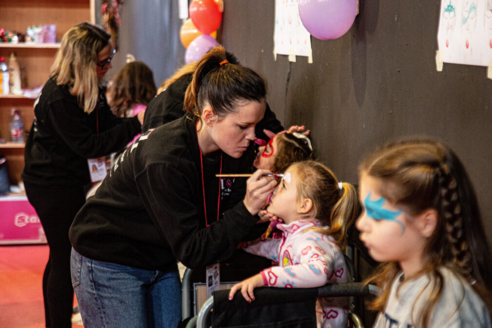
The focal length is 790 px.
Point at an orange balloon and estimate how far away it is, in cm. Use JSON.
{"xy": [191, 33], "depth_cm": 448.2}
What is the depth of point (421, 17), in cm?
244.6
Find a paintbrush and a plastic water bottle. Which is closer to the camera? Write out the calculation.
Paintbrush: at (248, 175), depth ≈ 263.5 cm
Plastic water bottle: at (16, 127), depth ≈ 473.2 cm
Compare the depths: 263.5 < 473.2
Closer: paintbrush
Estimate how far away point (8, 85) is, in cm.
465.4
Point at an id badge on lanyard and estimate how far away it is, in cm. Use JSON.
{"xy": [99, 162], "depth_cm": 341.6}
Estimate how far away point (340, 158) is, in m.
2.954
